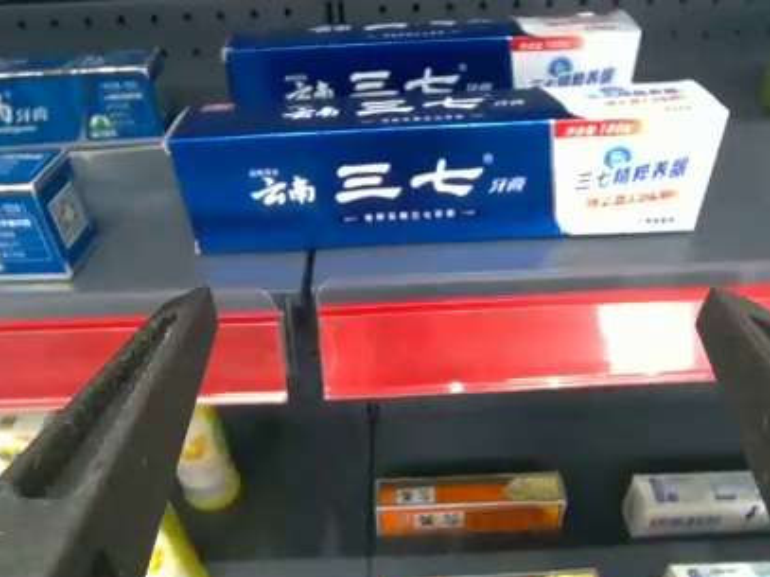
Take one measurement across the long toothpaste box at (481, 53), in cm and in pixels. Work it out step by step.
Real span ≈ 22.6 cm
Opposite edges: (228, 69), (638, 44)
Span in pixels = √((638 - 228)² + (69 - 44)²) = 411 px
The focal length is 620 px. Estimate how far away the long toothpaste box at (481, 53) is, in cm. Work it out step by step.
Distance = focal length · real span / span in pixels = 620 · 22.6 / 411 = 34.1 cm
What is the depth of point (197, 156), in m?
0.252
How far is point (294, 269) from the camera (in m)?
0.274
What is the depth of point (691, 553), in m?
0.643
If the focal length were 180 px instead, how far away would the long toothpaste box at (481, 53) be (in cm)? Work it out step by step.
Distance = focal length · real span / span in pixels = 180 · 22.6 / 411 = 9.9 cm
